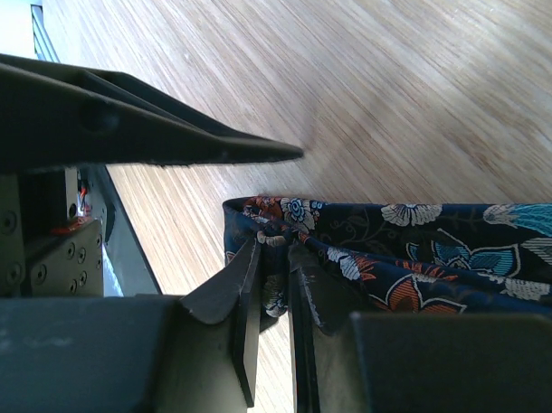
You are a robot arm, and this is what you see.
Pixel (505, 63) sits 8 cm from the camera.
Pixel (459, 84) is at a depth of 9 cm.
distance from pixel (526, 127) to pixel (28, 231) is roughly 16 cm
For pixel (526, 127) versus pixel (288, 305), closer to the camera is pixel (526, 127).
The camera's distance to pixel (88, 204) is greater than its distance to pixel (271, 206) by 28 cm.
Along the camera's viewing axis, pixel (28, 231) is 13 cm out.
